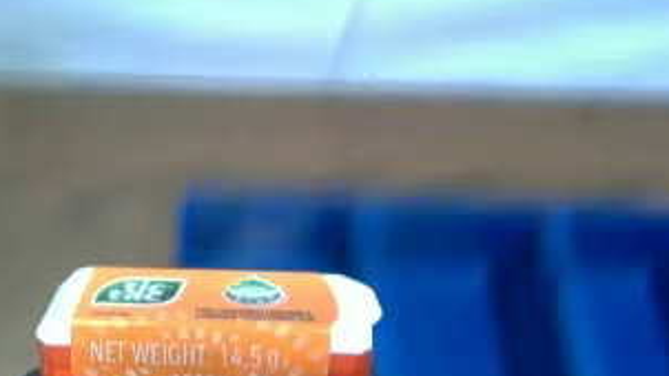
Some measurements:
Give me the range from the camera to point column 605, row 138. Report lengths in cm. 54.1cm
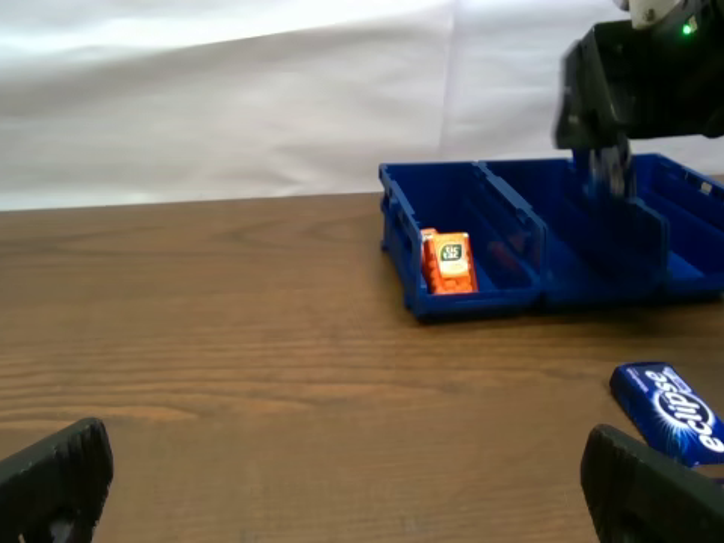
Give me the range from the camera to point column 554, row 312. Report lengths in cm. 41.8cm
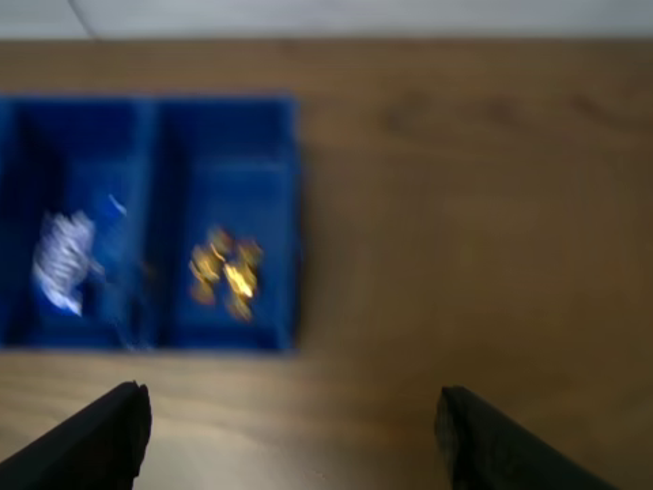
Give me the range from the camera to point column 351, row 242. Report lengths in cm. 34.8cm
